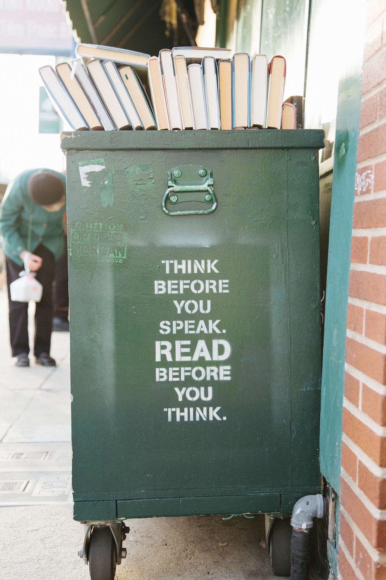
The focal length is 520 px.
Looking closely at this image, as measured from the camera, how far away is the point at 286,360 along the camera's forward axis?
6.51 ft

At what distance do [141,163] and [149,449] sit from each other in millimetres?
1077

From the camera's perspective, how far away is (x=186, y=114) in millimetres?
1997

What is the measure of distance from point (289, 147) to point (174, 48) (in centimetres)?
64

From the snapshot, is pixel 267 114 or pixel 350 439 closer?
pixel 350 439

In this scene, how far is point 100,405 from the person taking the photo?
6.43 feet

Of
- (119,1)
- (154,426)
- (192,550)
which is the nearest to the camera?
(154,426)

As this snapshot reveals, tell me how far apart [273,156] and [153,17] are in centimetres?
521

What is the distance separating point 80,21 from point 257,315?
14.3 ft

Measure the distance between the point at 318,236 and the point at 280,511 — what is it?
107cm

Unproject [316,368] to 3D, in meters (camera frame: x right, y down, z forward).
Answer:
(0.48, 0.30, 2.00)

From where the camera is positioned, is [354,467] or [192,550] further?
[192,550]

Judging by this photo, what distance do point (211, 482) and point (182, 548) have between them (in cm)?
59

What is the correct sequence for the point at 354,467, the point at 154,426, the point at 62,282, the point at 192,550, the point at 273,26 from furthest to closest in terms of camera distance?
the point at 62,282, the point at 273,26, the point at 192,550, the point at 154,426, the point at 354,467

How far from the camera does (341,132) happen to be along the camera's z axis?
1.85 meters

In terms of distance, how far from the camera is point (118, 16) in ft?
18.5

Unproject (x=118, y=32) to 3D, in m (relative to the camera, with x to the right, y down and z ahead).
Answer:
(-0.87, -2.99, 6.01)

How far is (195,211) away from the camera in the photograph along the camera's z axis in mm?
1927

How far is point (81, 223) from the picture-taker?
1.93m

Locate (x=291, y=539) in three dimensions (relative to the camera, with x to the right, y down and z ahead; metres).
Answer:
(0.39, 0.98, 2.03)

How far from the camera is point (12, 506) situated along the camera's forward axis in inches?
108

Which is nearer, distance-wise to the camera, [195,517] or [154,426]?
[154,426]

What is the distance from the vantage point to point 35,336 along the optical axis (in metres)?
5.68
